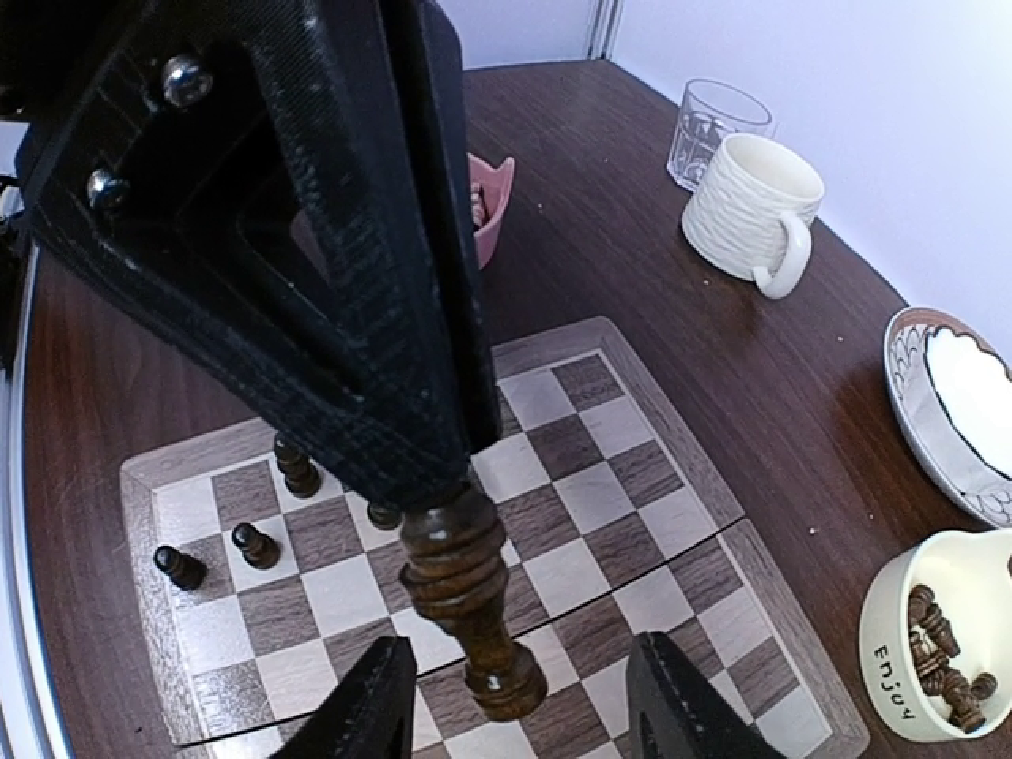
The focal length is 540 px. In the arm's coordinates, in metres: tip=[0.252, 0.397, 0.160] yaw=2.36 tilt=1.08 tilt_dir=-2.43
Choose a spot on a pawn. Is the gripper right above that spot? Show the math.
Pawn: at (258, 546)
Going straight down, the gripper lands at: (523, 662)
Gap right in the image ~ -0.093 m
Gap up in the image ~ 0.051 m
Image right, in the arm's axes = (cos(yaw), sin(yaw)) = (cos(2.36), sin(2.36)) = (-0.710, 0.704)
Image up, in the arm's axes = (-sin(yaw), cos(yaw)) = (-0.704, -0.710)
Move = gap right * image right + gap up * image up = -0.093 * (-0.710, 0.704) + 0.051 * (-0.704, -0.710) = (0.030, -0.102) m
Goal = tip + move = (0.252, 0.397) + (0.030, -0.102) = (0.282, 0.295) m
Length of the move = sqrt(0.030**2 + (-0.102)**2) = 0.106 m
Lined up (within 0.02 m)? 0.106 >= 0.02, so no
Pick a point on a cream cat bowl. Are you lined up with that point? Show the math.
Cream cat bowl: at (965, 565)
Going straight down, the gripper lands at: (523, 662)
Gap right in the image ~ 0.306 m
Gap up in the image ~ 0.037 m
Image right, in the arm's axes = (cos(yaw), sin(yaw)) = (cos(2.36), sin(2.36)) = (-0.710, 0.704)
Image up, in the arm's axes = (-sin(yaw), cos(yaw)) = (-0.704, -0.710)
Move = gap right * image right + gap up * image up = 0.306 * (-0.710, 0.704) + 0.037 * (-0.704, -0.710) = (-0.243, 0.189) m
Goal = tip + move = (0.252, 0.397) + (-0.243, 0.189) = (0.009, 0.586) m
Length of the move = sqrt((-0.243)**2 + 0.189**2) = 0.308 m
Lined up (within 0.02 m)? 0.308 >= 0.02, so no
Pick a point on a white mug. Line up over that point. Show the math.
White mug: at (750, 214)
Going straight down, the gripper lands at: (523, 662)
Gap right in the image ~ 0.183 m
Gap up in the image ~ 0.293 m
Image right, in the arm's axes = (cos(yaw), sin(yaw)) = (cos(2.36), sin(2.36)) = (-0.710, 0.704)
Image up, in the arm's axes = (-sin(yaw), cos(yaw)) = (-0.704, -0.710)
Move = gap right * image right + gap up * image up = 0.183 * (-0.710, 0.704) + 0.293 * (-0.704, -0.710) = (-0.336, -0.079) m
Goal = tip + move = (0.252, 0.397) + (-0.336, -0.079) = (-0.084, 0.318) m
Length of the move = sqrt((-0.336)**2 + (-0.079)**2) = 0.345 m
Lined up to begin with (within 0.02 m)? 0.345 >= 0.02, so no
